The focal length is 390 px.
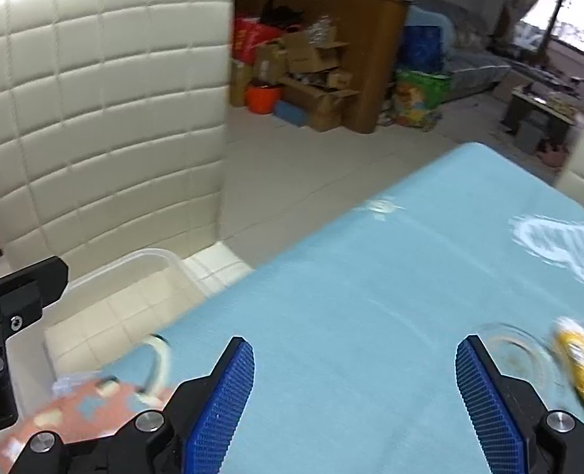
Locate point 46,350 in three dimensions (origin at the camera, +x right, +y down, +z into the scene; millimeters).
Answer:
(-344, 147, 445)

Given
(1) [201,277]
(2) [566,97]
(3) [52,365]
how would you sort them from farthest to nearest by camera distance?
(2) [566,97], (1) [201,277], (3) [52,365]

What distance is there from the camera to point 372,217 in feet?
1.171

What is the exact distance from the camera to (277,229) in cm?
151.8

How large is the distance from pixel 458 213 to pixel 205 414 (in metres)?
0.365

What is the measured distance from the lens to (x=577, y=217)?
1.411ft

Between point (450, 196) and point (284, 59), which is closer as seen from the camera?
point (450, 196)

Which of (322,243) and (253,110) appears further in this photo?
(253,110)

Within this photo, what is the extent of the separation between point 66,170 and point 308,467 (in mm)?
463

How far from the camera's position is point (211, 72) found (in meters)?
0.525

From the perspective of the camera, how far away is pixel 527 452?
2.31 inches

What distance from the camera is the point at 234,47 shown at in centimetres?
222.2

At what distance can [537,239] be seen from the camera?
0.369 m

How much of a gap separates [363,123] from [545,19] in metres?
4.222

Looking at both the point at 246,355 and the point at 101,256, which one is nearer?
the point at 246,355

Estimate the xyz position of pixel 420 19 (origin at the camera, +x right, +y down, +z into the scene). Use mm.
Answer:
(829, -1525, 2311)

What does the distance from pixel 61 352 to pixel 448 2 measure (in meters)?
4.838

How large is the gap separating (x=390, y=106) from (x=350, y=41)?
22.91 inches

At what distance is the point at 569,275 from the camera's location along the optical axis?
32.8 cm

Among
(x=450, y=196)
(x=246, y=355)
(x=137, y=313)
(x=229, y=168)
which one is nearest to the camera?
(x=246, y=355)

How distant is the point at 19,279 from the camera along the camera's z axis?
113mm

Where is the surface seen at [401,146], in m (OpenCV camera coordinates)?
(0.642, -0.548, 2.240)

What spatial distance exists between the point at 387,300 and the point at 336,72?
82.78 inches
